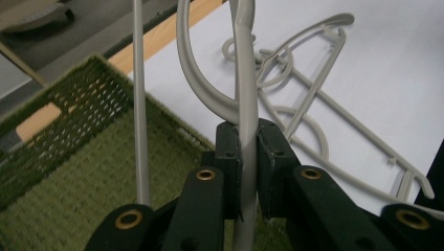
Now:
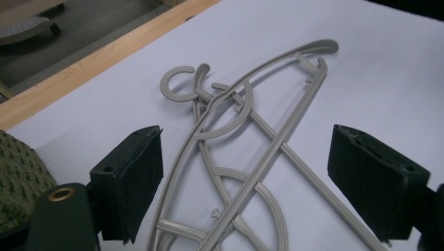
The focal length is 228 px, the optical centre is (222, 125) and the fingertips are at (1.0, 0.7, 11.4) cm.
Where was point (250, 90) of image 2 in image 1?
[290, 53]
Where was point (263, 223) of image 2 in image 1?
[310, 138]
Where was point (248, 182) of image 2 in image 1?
[297, 114]
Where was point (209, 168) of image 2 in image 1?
[268, 107]
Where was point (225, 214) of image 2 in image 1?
[284, 133]
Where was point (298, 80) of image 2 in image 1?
[324, 45]
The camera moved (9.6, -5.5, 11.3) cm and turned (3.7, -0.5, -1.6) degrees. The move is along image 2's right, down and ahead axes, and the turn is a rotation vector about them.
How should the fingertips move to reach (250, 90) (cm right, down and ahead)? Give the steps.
Same point in image 1: (290, 53)
Lens distortion: small
With the camera's turn undone = (290, 53) rotated by (-3.7, 0.5, 1.6) degrees = (293, 71)
Shift in x = 293 − 250 = 43 px
Pixels from centre = 293 − 222 = 71 px
Depth = (focal length × move right − pixels from centre × move ahead) ÷ shift = (228 × 9.6 − 71 × 11.3) ÷ 43 = (2188.8 − 802.3) ÷ 43 = 1386.5 ÷ 43 = 32.2 cm
Right of the camera = (x − centre x) × depth ÷ focal length = (250 − 222) × 32.2 ÷ 228 = 4.0 cm
Down from the camera = (y − centre y) × depth ÷ focal length = (90 − 125) × 32.2 ÷ 228 = -4.9 cm
Offset = (right, down, depth) − fingertips = (4.0, -4.9, 32.2) − (1.0, 0.7, 11.4) = (3.0, -5.6, 20.8) cm
Is that point where the fingertips would close? no
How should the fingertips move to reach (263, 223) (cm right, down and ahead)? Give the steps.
Same point in image 1: (310, 138)
Lens distortion: small
With the camera's turn undone = (310, 138) rotated by (-3.7, 0.5, 1.6) degrees = (312, 155)
Shift in y = 155 − 223 = -68 px
Pixels from centre = 155 − 125 = 30 px
Depth = (focal length × move down − pixels from centre × move ahead) ÷ shift = (228 × (-5.5) − 30 × 11.3) ÷ (-68) = (-1254 − 339) ÷ (-68) = -1593 ÷ (-68) = 23.4 cm
Right of the camera = (x − centre x) × depth ÷ focal length = (263 − 222) × 23.4 ÷ 228 = 4.2 cm
Down from the camera = (y − centre y) × depth ÷ focal length = (223 − 125) × 23.4 ÷ 228 = 10.1 cm
Offset = (right, down, depth) − fingertips = (4.2, 10.1, 23.4) − (1.0, 0.7, 11.4) = (3.2, 9.4, 12.0) cm
Is that point where the fingertips would close? no
